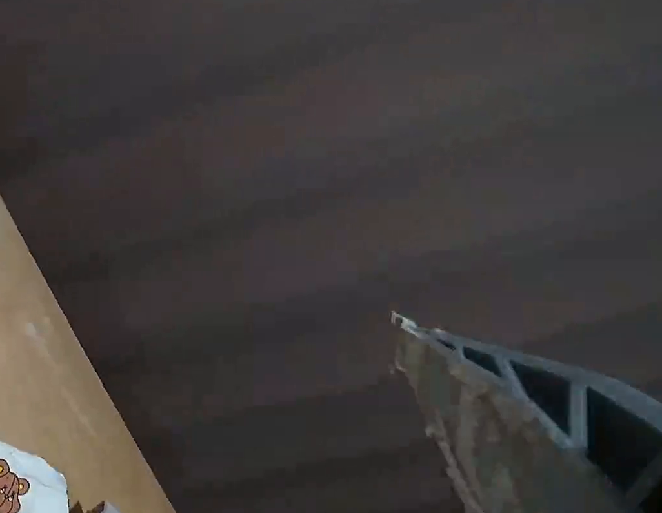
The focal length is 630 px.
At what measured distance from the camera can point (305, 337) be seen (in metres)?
1.11

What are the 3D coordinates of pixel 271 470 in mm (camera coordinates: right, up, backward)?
(-108, -429, -1289)

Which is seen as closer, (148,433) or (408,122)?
(408,122)

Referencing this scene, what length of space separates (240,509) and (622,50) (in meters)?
1.11

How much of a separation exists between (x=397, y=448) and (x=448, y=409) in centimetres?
122.8

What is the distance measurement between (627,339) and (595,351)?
0.06m

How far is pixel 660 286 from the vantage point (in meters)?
1.12

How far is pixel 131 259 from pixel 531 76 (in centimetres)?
66.5

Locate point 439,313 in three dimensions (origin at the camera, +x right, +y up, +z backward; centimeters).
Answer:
(18.3, -9.7, -110.2)

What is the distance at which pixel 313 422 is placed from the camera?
48.17 inches

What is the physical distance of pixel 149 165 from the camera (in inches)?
36.07

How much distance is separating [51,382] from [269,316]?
66.4 cm

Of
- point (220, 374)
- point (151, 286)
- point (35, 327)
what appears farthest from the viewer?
point (220, 374)

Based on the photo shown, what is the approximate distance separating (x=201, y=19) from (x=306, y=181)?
28.8cm

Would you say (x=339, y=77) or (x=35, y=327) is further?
(x=339, y=77)

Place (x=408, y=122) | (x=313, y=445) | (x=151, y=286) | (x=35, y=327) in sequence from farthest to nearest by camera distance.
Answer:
1. (x=313, y=445)
2. (x=151, y=286)
3. (x=408, y=122)
4. (x=35, y=327)

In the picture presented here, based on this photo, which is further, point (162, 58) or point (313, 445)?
point (313, 445)

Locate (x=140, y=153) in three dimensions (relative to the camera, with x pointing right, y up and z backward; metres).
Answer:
(-0.276, 0.148, -0.905)

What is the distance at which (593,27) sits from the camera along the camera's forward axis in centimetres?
87.0

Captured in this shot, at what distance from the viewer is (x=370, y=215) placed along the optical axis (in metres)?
0.99

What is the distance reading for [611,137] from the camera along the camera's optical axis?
95.9 cm

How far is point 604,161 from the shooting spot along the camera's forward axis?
0.98m

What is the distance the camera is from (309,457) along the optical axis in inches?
50.29
